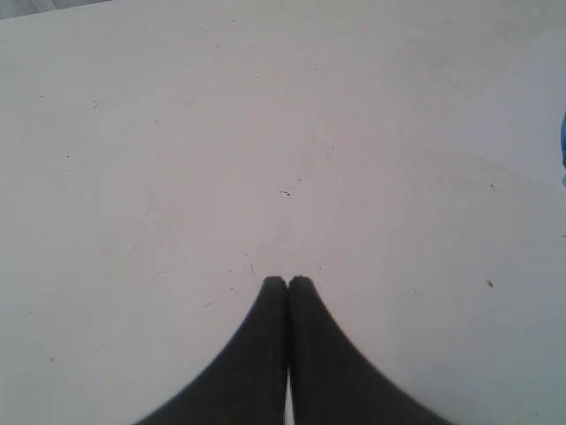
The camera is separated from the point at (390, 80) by 413 mm.
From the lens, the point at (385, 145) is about 349 mm away.
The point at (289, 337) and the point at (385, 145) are 279 mm apart.
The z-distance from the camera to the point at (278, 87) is 436 mm.
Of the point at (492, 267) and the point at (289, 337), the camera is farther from the point at (492, 267).
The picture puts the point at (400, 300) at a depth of 254 mm.
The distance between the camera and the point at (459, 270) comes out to 262 mm.
